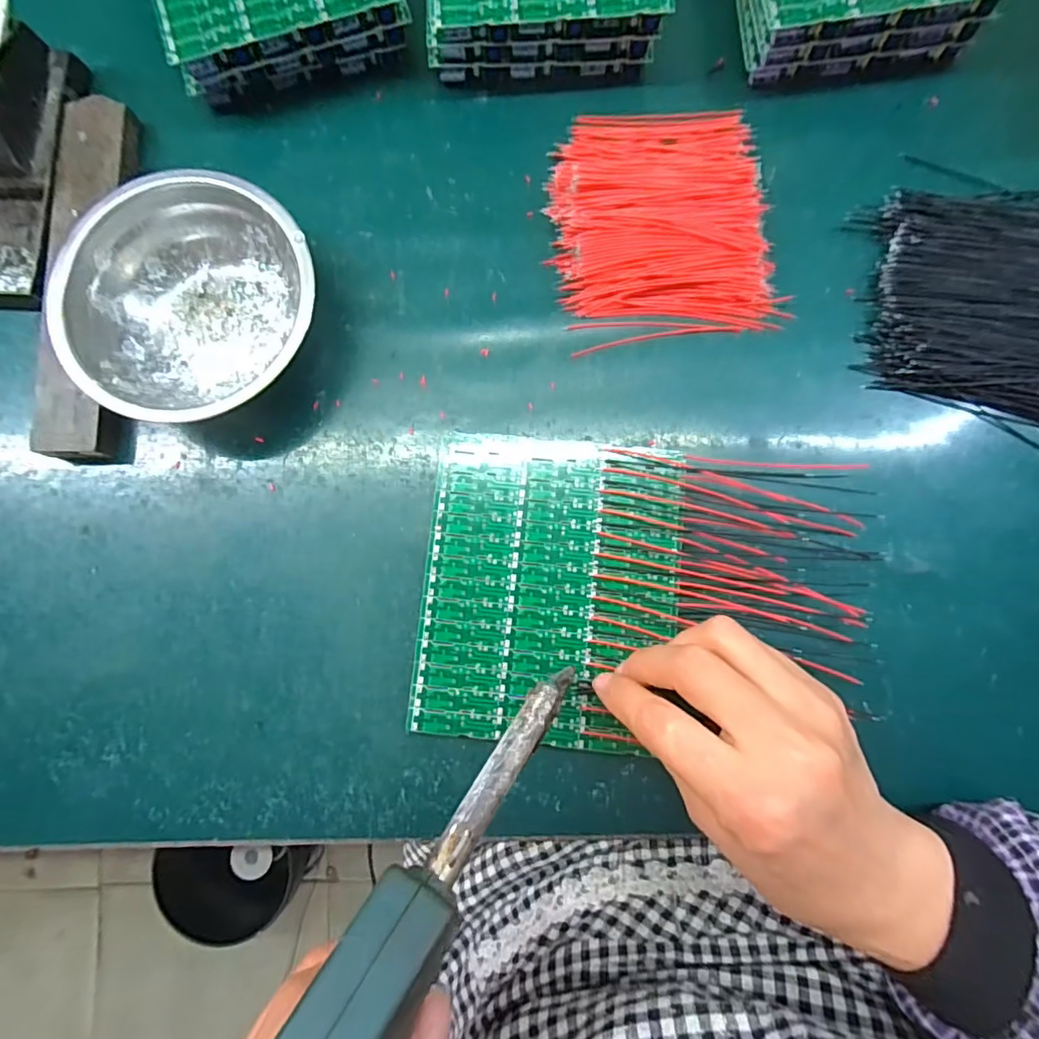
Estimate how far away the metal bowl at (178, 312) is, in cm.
28.6
